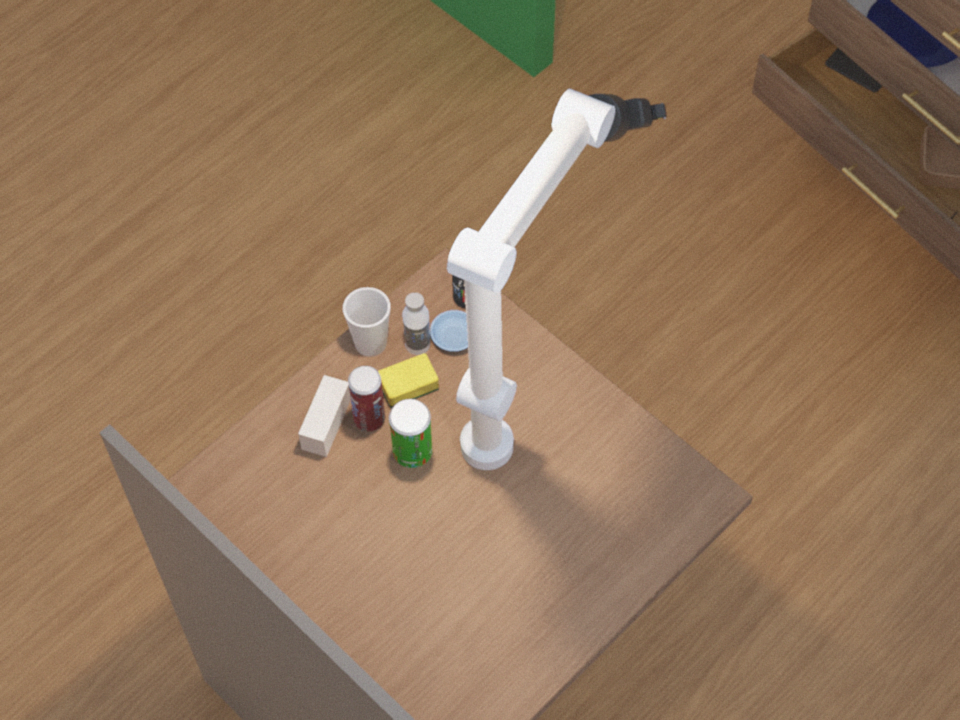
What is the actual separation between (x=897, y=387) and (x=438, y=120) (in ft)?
4.262

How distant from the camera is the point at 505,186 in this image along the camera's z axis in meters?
4.086

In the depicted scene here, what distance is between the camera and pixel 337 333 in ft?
12.710

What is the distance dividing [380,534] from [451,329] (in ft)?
1.316

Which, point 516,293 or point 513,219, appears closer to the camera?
point 513,219

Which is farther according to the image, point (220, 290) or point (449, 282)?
point (220, 290)

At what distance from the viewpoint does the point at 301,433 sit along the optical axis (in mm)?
2739

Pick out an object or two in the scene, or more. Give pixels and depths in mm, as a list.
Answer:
- sponge [409, 380]: 2811 mm

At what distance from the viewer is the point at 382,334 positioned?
282.3 cm

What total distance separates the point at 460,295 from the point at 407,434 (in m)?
0.330

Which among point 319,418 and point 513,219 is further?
point 319,418

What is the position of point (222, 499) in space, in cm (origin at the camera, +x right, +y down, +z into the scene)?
(-42.0, 22.7, 274.1)

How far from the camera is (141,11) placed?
4.384 m

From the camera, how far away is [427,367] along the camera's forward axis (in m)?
2.824

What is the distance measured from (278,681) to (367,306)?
0.643 meters

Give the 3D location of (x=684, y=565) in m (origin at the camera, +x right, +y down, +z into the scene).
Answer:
(0.326, 0.327, 2.677)

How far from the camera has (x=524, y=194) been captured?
7.713 ft

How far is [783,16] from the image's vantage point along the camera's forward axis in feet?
14.306
